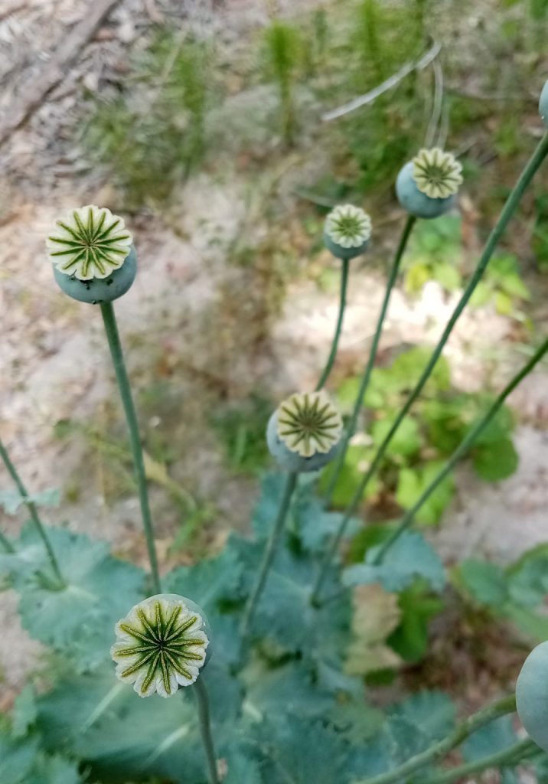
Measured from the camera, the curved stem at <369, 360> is 55.3 cm away.
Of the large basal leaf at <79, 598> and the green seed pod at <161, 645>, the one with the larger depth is the large basal leaf.
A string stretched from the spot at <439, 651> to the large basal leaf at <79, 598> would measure 31.7 cm.
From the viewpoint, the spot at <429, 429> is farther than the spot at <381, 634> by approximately 11.5 cm.
